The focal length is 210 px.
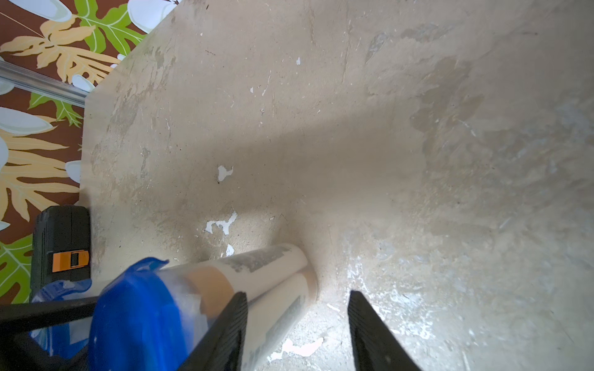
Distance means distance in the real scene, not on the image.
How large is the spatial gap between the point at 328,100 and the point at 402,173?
0.101m

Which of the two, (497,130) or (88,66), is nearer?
(497,130)

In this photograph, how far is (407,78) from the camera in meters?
0.183

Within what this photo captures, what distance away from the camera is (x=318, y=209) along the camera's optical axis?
8.44 inches

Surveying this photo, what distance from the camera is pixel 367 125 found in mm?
197

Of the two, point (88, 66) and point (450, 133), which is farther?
point (88, 66)

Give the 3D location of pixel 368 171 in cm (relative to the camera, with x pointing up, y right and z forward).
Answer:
(1.1, 6.7, 19.3)

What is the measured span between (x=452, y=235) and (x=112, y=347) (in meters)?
0.220

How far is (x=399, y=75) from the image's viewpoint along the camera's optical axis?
0.187 metres

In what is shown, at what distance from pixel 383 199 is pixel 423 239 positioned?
4.2cm

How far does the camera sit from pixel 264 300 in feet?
0.449

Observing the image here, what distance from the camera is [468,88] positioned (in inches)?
6.35

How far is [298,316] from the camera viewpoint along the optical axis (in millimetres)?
177

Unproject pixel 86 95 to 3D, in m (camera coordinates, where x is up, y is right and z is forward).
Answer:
(0.255, -0.637, 0.632)

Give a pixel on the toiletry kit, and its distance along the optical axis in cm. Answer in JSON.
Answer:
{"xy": [257, 266], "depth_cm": 15.4}

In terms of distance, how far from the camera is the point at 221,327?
0.072 meters

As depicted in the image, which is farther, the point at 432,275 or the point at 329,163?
the point at 329,163

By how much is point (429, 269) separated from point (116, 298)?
0.204 m
